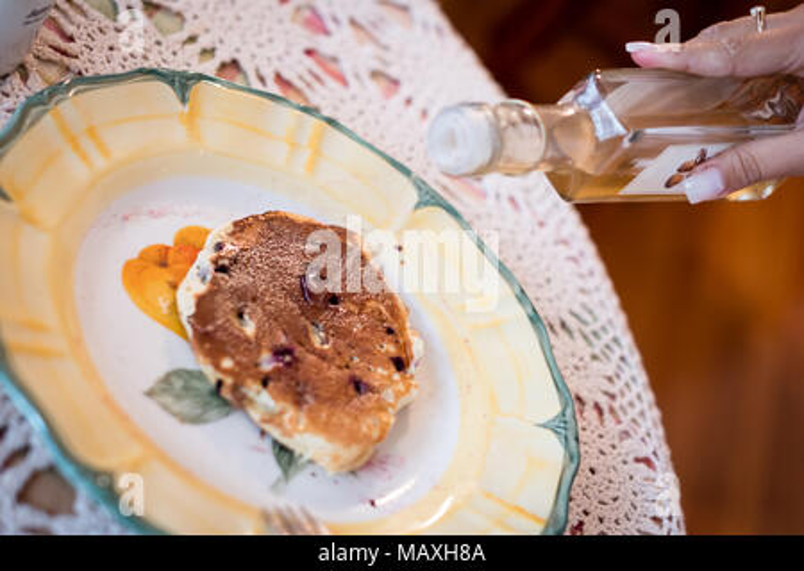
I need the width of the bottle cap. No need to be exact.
approximately 3 centimetres
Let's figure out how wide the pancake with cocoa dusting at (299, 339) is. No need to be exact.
approximately 10 centimetres
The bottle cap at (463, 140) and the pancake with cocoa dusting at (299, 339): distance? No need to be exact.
approximately 10 centimetres
